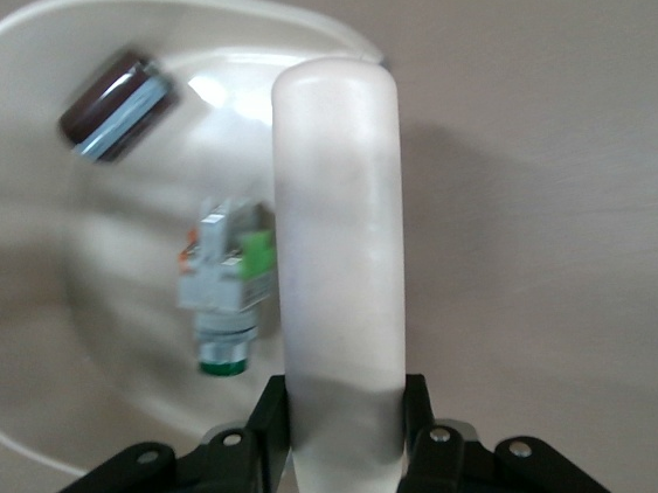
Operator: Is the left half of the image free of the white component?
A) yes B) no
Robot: B
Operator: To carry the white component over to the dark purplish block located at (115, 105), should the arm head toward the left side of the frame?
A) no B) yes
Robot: B
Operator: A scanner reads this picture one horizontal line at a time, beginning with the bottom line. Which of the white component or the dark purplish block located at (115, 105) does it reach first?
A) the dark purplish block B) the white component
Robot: B
